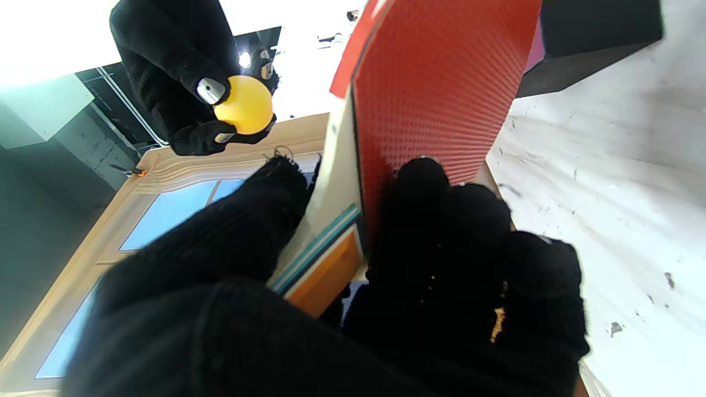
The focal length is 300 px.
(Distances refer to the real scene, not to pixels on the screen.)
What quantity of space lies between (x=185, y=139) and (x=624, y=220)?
0.367 m

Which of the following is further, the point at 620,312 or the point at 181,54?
the point at 620,312

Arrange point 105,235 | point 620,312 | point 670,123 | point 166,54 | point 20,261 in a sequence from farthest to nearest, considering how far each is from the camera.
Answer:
point 20,261
point 105,235
point 620,312
point 670,123
point 166,54

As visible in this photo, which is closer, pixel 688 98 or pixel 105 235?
pixel 688 98

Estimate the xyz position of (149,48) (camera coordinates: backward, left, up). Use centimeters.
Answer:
(-18.0, 12.2, 9.2)

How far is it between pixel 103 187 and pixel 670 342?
316.2 cm

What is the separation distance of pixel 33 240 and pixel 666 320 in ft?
10.525

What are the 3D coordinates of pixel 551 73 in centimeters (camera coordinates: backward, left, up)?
(-23.8, -16.0, 10.2)

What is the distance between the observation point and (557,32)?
0.194 meters

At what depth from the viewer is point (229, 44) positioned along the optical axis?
24.4cm

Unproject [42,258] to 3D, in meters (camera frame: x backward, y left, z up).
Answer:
(-2.190, 2.289, -0.424)

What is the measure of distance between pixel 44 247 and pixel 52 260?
0.114 metres

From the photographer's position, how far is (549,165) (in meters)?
0.368

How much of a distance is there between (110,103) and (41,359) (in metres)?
2.626

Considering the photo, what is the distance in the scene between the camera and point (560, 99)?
0.325 meters

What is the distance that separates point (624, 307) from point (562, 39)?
0.801 ft

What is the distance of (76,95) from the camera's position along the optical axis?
78.01 inches

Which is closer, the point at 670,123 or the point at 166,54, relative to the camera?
the point at 166,54

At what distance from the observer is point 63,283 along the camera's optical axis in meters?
0.679

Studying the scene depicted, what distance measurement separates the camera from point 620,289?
0.274m

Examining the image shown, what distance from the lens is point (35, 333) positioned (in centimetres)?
59.1

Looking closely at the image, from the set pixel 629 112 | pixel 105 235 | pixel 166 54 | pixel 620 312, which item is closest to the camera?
pixel 166 54

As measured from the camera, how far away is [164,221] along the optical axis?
78.9 centimetres
